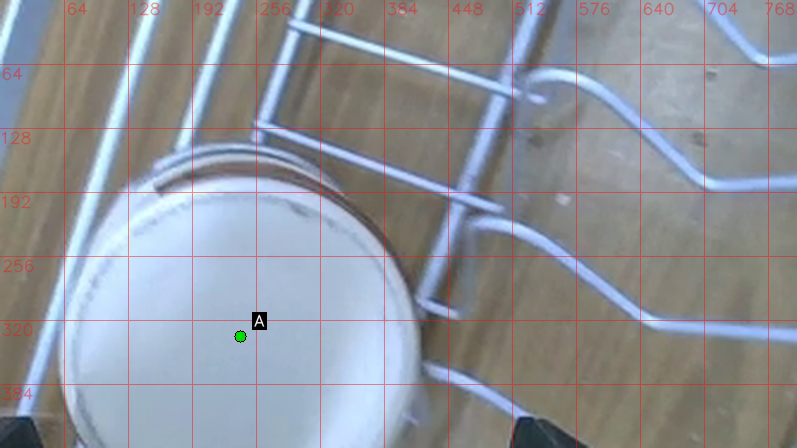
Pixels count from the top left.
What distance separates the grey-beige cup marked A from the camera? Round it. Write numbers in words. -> Sixteen centimetres.
